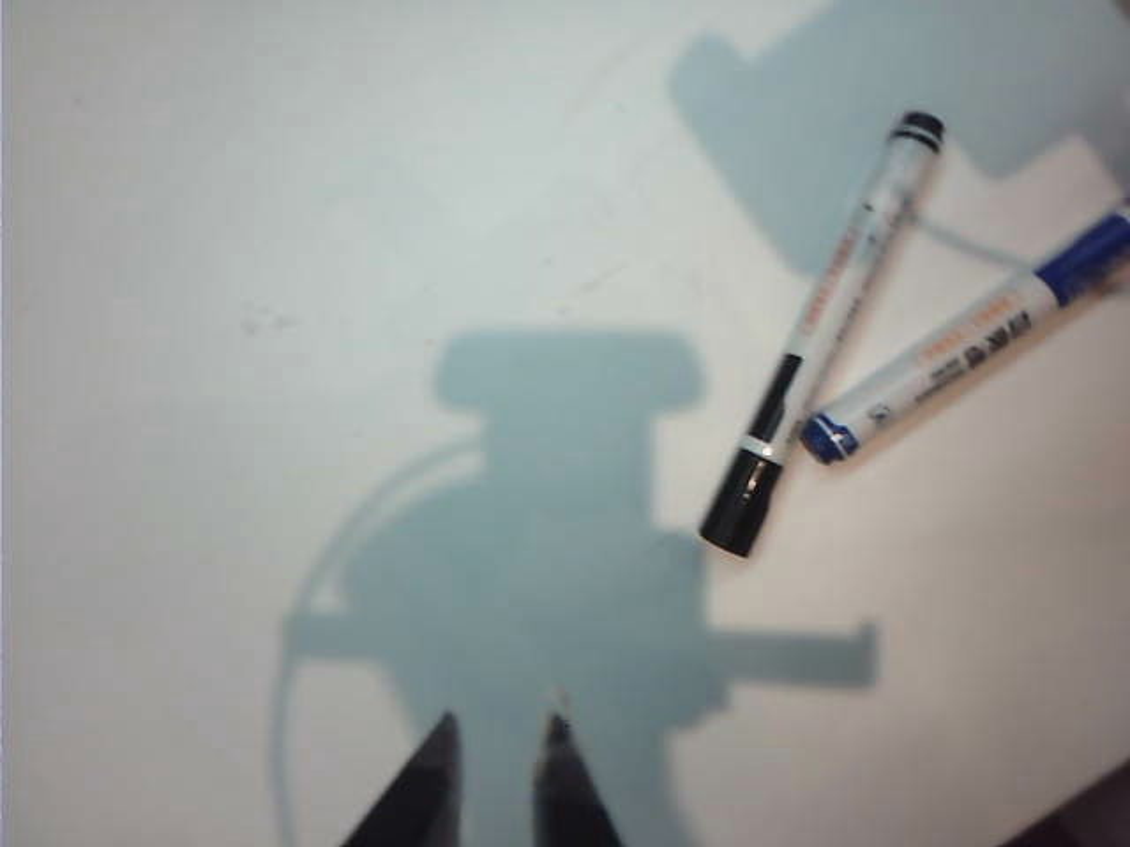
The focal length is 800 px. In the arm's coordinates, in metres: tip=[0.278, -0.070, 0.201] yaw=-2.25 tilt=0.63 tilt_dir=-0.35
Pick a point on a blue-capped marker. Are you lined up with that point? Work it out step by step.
Blue-capped marker: pixel (1001, 316)
Spot straight below the gripper: (672, 587)
Error right in the image ~ 0.097 m
Error up in the image ~ 0.085 m
Image right, in the arm's axes = (cos(yaw), sin(yaw)) = (cos(-2.25), sin(-2.25)) = (-0.628, -0.778)
Image up, in the arm's axes = (-sin(yaw), cos(yaw)) = (0.778, -0.628)
Move = error right * image right + error up * image up = 0.097 * (-0.628, -0.778) + 0.085 * (0.778, -0.628) = (0.005, -0.129) m
Goal = tip + move = (0.278, -0.070) + (0.005, -0.129) = (0.283, -0.199) m
Distance to move = sqrt(0.005**2 + (-0.129)**2) = 0.129 m
Lined up (within 0.02 m)? 0.129 >= 0.02, so no
